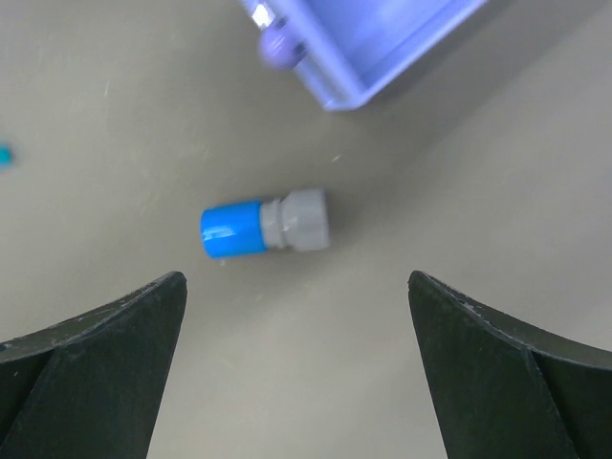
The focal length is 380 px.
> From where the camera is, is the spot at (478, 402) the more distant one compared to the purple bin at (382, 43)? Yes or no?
No
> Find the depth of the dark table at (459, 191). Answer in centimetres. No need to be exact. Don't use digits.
Twenty-one centimetres
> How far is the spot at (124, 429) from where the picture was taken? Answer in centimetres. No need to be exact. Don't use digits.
Ten centimetres
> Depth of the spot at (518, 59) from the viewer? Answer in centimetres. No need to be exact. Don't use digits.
Twenty centimetres
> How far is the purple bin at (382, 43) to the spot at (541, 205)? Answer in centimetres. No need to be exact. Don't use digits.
Thirteen centimetres
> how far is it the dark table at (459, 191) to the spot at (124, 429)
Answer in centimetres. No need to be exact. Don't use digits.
Nineteen centimetres
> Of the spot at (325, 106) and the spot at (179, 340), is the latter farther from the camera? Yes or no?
Yes
